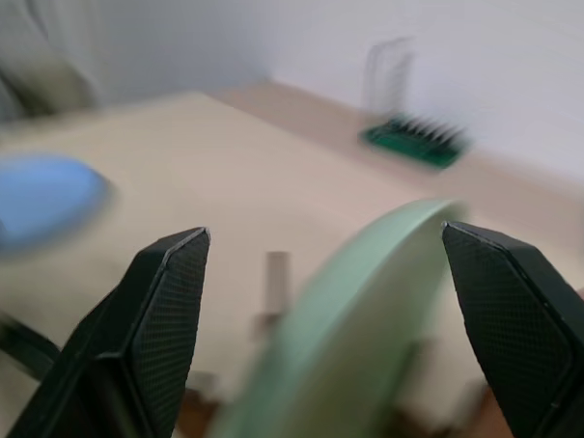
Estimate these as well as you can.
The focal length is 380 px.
Input: Camera distance of the spot at (496,314), in millimetres? Use a full sentence.
Output: The distance from the camera to the spot at (496,314) is 76 mm.
Input: Give the 3D distance separating the spot at (432,166) and the spot at (446,168). Measure in millimetres. Use a full sentence.
Output: The vector from the spot at (432,166) to the spot at (446,168) has a length of 21 mm.
Input: Depth comparison between the spot at (446,168) and the spot at (24,412): which is farther? Use a full sentence.
Output: In this photo, of the spot at (446,168) and the spot at (24,412), the more distant one is the spot at (446,168).
Input: Distance of the spot at (163,324) from the lens, in millimetres? Use a full sentence.
Output: The range from the camera to the spot at (163,324) is 69 mm.
Input: Of the spot at (432,166) and the spot at (315,94), is the latter farther from the camera? (Y/N)
Output: Y.
